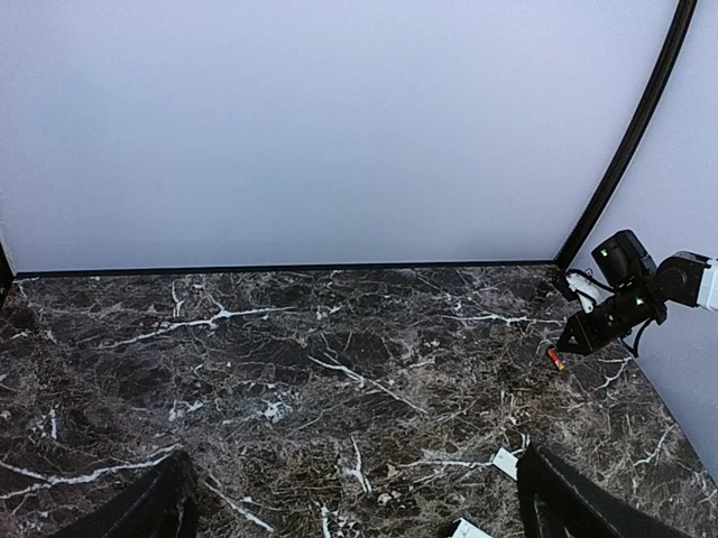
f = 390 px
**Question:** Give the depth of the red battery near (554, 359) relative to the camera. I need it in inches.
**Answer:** Roughly 22.9in from the viewpoint.

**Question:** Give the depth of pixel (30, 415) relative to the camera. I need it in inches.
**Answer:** Roughly 12.4in from the viewpoint.

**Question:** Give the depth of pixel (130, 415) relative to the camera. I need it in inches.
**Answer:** Roughly 14.4in from the viewpoint.

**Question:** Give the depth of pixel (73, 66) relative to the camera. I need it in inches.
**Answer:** Roughly 13.3in from the viewpoint.

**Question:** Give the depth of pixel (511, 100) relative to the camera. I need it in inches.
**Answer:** Roughly 21.9in from the viewpoint.

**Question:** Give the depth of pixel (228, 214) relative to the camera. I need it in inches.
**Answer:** Roughly 21.7in from the viewpoint.

